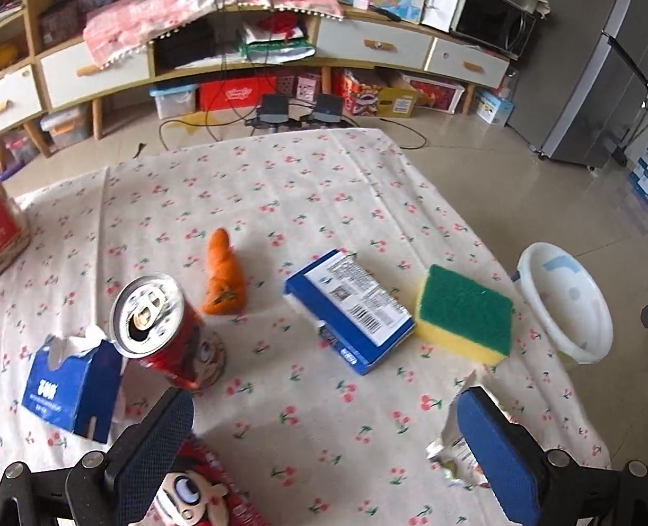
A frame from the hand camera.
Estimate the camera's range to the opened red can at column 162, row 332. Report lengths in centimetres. 14.9 cm
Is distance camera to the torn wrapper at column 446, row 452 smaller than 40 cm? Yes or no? yes
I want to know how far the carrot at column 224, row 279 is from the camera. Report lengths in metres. 0.240 m
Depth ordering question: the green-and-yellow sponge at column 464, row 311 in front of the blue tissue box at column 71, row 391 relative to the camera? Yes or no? no
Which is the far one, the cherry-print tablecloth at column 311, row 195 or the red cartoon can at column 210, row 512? the cherry-print tablecloth
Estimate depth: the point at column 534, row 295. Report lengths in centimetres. 32.2 cm
